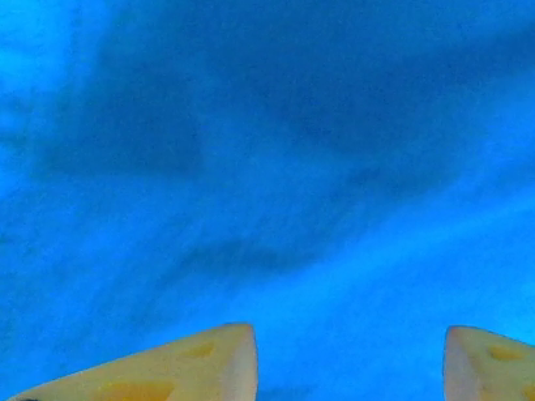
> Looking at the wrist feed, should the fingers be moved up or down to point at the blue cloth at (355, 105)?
up
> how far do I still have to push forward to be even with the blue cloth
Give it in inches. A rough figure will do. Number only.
2
